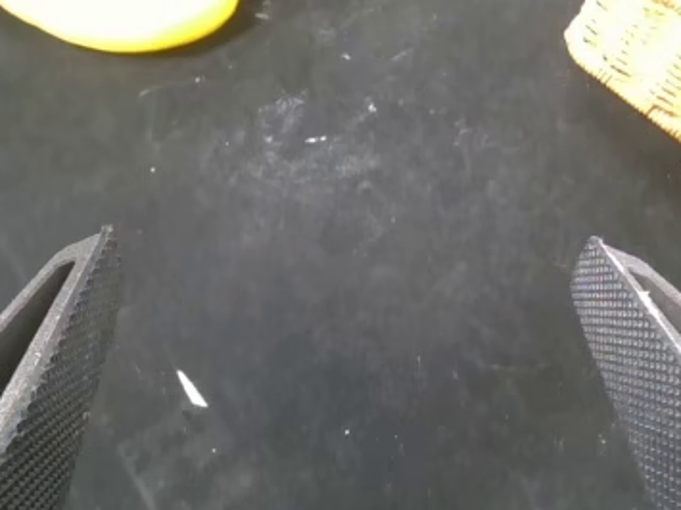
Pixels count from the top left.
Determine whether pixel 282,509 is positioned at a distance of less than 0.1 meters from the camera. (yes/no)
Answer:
No
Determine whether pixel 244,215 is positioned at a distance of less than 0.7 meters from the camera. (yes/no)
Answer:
Yes
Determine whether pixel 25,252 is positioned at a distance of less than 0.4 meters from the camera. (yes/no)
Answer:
Yes
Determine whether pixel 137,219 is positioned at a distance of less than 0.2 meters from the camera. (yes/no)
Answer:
No
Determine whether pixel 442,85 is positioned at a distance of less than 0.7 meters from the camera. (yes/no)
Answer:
Yes
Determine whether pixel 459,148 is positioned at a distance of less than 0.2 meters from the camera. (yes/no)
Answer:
No
